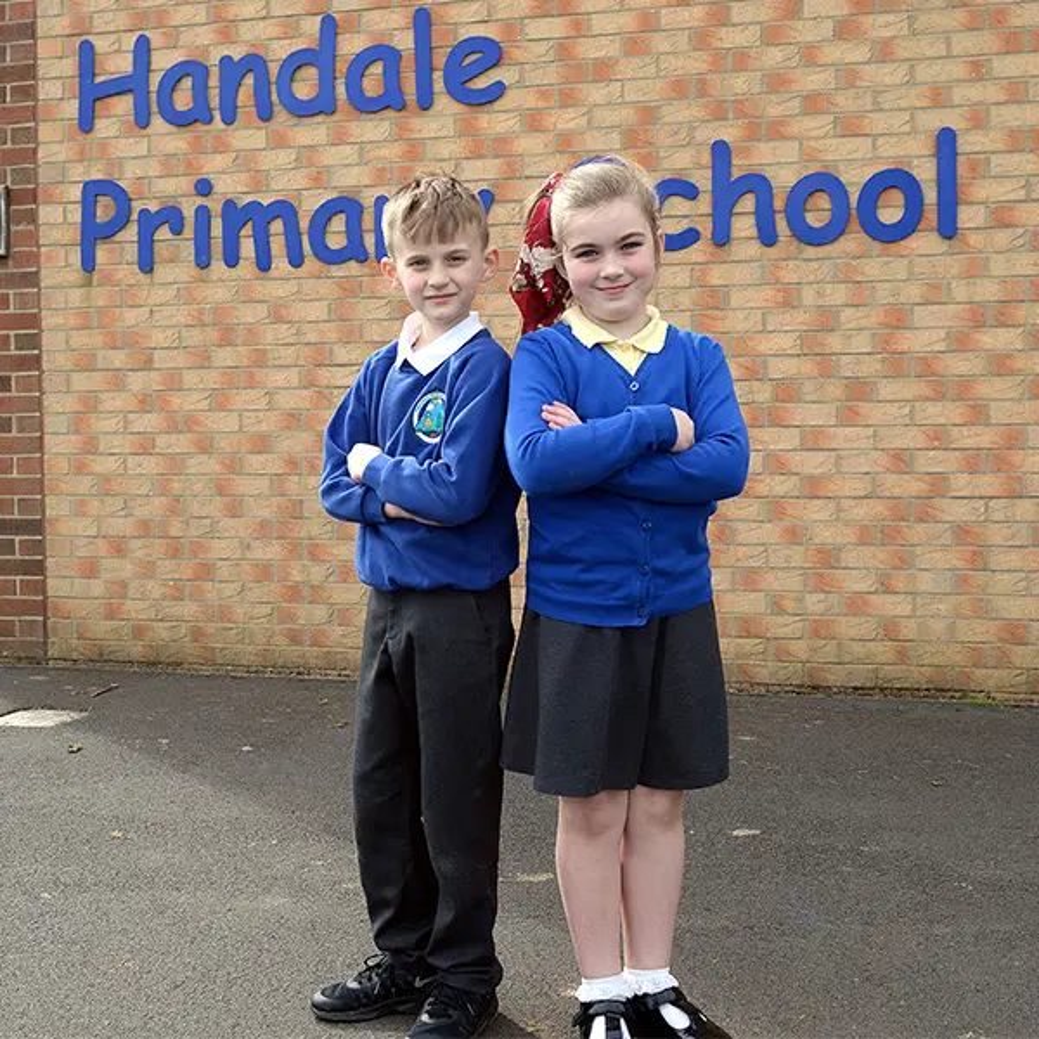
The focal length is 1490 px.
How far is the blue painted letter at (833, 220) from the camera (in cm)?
607.8
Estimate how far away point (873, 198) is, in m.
6.004
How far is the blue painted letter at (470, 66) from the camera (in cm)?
639.5
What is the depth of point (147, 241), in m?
6.812
